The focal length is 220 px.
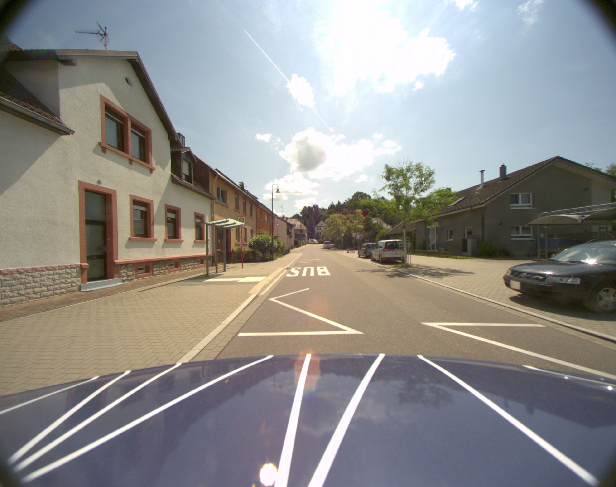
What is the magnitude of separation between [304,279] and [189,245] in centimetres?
748

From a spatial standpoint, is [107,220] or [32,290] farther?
[107,220]

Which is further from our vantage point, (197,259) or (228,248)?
(228,248)

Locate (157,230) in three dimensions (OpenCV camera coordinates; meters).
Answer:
(-7.20, -0.72, 10.25)

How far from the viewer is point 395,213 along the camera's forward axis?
13186 mm

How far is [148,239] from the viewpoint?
9.77m

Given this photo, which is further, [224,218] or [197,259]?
[224,218]

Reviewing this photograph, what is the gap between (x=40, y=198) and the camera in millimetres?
5940

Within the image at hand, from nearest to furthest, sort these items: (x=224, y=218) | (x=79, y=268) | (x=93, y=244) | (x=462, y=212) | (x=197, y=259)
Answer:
(x=79, y=268) → (x=93, y=244) → (x=197, y=259) → (x=224, y=218) → (x=462, y=212)

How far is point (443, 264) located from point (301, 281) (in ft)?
41.4

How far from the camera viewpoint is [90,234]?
7770 millimetres

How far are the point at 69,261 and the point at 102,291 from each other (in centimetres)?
134

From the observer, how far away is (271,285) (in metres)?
8.68

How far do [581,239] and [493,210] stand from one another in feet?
18.2

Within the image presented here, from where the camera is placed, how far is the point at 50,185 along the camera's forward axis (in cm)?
616

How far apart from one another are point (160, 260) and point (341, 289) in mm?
8642

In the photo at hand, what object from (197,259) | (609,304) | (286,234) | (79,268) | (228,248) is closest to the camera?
(609,304)

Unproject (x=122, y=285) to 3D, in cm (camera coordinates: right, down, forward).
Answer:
(-719, 151, 835)

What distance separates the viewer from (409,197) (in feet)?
45.2

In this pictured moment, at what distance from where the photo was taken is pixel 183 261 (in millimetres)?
12213

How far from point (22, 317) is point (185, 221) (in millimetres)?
8169

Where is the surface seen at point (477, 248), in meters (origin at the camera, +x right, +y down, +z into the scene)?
(14.98, 0.26, 19.25)

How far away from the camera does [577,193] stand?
18621 millimetres
